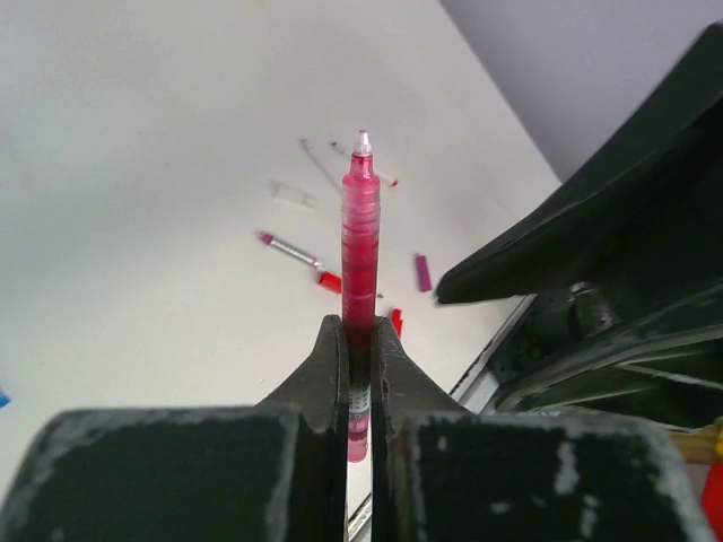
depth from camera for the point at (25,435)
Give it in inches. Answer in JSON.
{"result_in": 11.3}

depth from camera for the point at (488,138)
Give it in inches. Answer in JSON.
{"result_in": 24.8}

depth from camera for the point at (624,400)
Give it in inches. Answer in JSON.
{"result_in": 5.6}

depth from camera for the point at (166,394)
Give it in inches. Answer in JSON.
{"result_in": 13.2}

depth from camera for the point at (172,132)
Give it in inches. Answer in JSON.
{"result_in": 15.5}

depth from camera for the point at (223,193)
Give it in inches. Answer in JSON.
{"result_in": 15.9}

